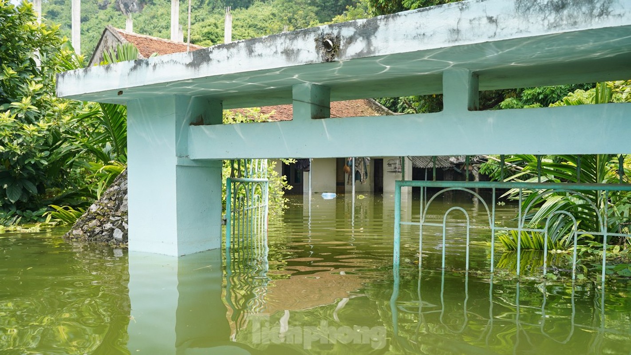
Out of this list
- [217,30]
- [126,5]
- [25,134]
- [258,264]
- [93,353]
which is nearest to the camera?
[93,353]

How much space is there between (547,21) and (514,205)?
13965mm

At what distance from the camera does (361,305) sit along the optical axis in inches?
189

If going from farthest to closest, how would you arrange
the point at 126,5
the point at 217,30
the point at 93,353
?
the point at 126,5, the point at 217,30, the point at 93,353

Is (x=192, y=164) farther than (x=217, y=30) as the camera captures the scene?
No

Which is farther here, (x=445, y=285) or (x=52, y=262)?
(x=52, y=262)

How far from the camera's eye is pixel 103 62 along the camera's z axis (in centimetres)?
903

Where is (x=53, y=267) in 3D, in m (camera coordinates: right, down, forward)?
(-3.17, 1.09, 6.40)

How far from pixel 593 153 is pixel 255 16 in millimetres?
33536

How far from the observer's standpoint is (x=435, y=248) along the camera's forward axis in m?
8.19

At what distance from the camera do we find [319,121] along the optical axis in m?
5.70

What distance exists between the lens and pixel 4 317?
4340mm

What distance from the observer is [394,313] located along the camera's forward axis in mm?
4551

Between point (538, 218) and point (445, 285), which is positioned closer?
point (445, 285)

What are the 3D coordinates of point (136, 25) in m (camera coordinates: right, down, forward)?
(-12.86, -10.88, 38.06)

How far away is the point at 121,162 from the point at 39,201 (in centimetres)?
240

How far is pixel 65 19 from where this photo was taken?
4047 centimetres

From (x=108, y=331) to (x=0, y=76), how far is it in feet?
25.9

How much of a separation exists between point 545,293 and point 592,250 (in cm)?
247

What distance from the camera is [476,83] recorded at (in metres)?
5.21

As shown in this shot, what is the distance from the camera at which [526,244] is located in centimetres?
786

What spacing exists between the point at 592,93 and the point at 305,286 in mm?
6917

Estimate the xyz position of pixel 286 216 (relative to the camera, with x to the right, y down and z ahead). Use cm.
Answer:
(-70, 95, 1280)
